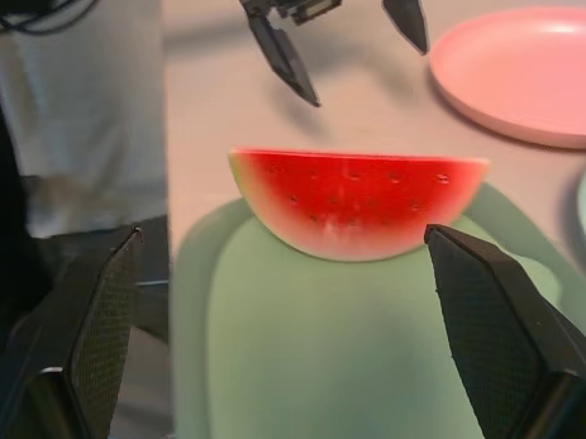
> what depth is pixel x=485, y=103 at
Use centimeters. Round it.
It's about 38 centimeters away.
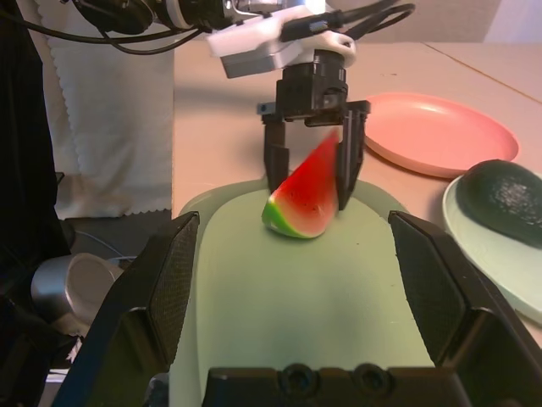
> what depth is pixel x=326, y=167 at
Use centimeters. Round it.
It's about 27 centimeters away.
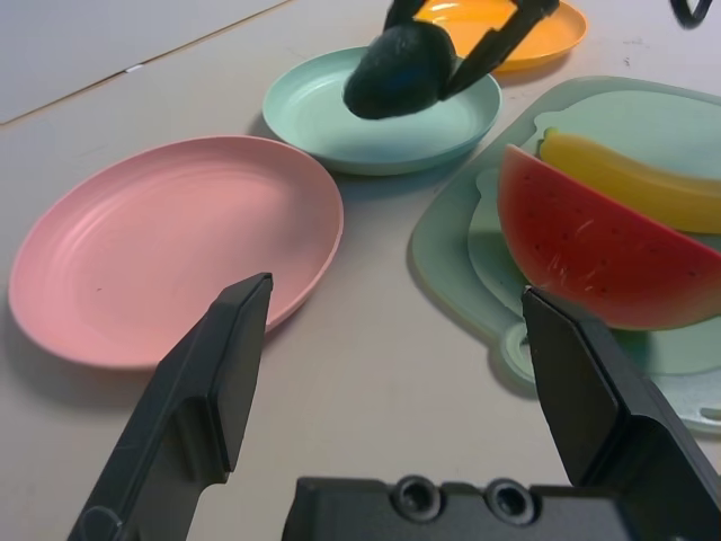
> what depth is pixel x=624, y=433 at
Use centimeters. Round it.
It's about 8 centimeters away.
